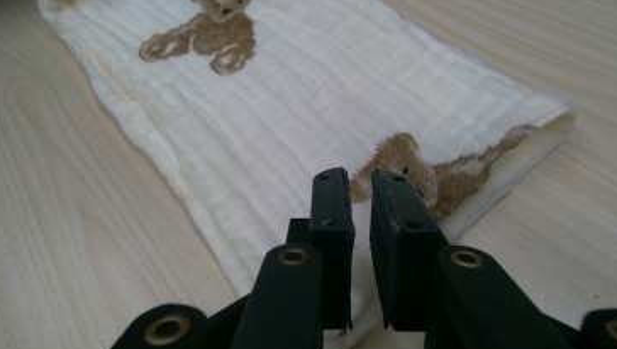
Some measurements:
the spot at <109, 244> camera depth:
149 mm
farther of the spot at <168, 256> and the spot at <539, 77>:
The spot at <539, 77>
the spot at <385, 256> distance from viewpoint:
79 mm
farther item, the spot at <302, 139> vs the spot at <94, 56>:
The spot at <94, 56>
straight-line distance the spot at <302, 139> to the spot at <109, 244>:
89 mm
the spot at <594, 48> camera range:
169 mm
